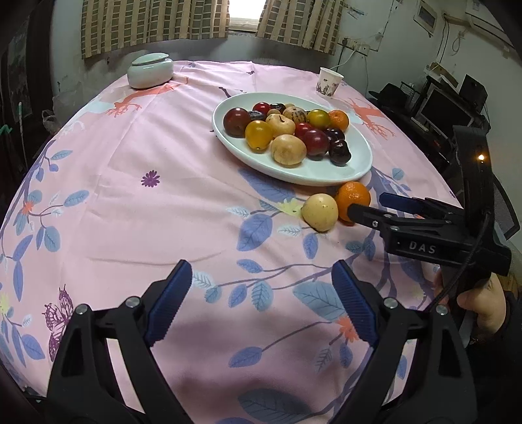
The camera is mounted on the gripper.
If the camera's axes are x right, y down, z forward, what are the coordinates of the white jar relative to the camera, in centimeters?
(-28.4, -35.5, 37.0)
